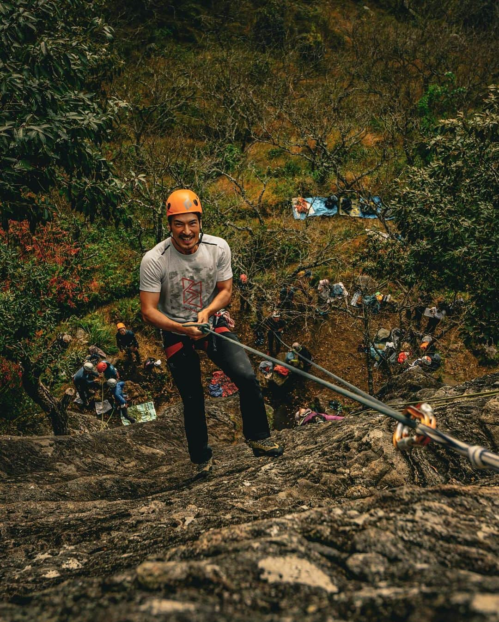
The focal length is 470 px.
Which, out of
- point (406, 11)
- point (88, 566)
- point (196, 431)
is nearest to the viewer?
point (88, 566)

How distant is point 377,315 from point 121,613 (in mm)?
13343

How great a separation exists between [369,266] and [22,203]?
7.32 metres

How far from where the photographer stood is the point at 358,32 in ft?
90.2

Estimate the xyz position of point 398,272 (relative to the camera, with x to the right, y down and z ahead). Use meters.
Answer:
(2.66, -0.69, 8.38)

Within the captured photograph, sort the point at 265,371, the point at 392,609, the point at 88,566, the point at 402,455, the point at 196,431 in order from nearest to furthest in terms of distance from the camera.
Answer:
1. the point at 392,609
2. the point at 88,566
3. the point at 402,455
4. the point at 196,431
5. the point at 265,371

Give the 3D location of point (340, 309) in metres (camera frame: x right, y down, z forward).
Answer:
(2.15, -0.04, 11.06)

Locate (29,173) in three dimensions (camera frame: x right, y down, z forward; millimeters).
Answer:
(-1865, -1169, 3979)

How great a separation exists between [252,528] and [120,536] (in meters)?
0.91

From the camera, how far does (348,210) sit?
696 inches

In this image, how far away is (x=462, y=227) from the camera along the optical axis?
19.1ft

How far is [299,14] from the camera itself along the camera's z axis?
2889cm

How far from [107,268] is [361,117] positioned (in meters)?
12.4

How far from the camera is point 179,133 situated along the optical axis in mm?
19953

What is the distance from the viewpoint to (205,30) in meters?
27.8

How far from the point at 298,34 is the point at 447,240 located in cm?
2612

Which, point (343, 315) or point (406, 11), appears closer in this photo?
point (343, 315)

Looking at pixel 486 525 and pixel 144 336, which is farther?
pixel 144 336

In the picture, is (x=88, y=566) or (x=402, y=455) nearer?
(x=88, y=566)

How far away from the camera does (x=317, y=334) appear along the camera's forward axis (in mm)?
14367

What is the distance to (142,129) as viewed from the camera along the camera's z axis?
1881 centimetres

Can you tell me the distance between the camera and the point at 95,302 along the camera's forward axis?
14742 millimetres

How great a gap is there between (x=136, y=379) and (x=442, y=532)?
11821mm
